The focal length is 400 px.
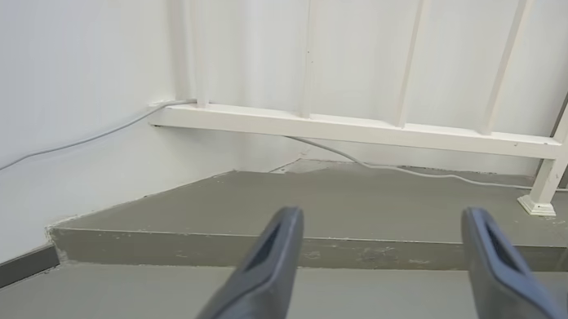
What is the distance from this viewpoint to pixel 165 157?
840 mm

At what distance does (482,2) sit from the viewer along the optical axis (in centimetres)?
87.9

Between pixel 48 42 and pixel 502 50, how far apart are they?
905mm

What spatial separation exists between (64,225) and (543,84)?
1.10 meters

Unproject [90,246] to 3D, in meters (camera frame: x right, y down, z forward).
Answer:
(-0.334, 0.155, 0.763)

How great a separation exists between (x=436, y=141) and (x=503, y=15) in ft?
1.25

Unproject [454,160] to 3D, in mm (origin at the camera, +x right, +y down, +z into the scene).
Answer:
(445, -2, 1001)

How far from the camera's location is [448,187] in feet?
3.10

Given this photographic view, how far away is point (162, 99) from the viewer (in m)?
0.79

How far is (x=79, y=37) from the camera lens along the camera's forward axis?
65.8cm

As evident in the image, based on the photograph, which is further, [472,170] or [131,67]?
[472,170]

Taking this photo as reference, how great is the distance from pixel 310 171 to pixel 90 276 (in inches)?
19.53

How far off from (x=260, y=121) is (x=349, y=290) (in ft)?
1.18

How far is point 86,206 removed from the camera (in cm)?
77.2

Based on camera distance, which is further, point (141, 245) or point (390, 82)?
point (390, 82)

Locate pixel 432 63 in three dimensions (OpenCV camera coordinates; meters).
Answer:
(0.356, -0.237, 0.945)

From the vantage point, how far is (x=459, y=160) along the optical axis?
1.00 meters

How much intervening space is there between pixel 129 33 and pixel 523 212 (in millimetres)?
873

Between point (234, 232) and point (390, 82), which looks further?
point (390, 82)

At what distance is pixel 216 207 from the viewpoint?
0.83 meters

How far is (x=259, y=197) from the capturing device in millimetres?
871
